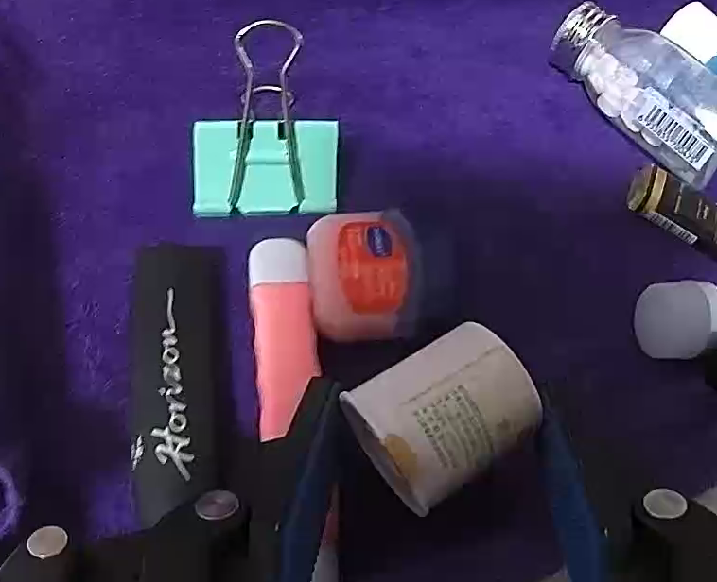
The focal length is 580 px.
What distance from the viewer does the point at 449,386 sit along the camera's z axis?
0.343 feet

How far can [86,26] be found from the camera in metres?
0.17

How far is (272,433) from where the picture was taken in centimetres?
12.8

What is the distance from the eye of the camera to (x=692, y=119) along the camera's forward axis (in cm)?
17.4

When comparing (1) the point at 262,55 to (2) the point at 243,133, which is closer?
(2) the point at 243,133

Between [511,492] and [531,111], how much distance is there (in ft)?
0.45

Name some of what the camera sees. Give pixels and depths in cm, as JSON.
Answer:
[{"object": "small paper-labelled jar", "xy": [448, 414], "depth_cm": 10.2}]

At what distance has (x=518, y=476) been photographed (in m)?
0.14

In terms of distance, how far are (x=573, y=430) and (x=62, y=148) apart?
16.6 centimetres

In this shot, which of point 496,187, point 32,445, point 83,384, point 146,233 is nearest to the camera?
point 32,445

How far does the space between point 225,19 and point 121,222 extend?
84mm

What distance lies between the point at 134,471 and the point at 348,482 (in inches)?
2.01

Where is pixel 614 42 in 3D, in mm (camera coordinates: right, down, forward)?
(93, -92, 185)

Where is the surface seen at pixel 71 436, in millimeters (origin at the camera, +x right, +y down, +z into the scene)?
(-73, 37, 131)

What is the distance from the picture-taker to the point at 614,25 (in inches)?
7.35

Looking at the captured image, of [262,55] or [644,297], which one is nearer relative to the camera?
[644,297]

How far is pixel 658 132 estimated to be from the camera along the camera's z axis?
183 mm

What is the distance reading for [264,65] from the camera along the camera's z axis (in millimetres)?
193
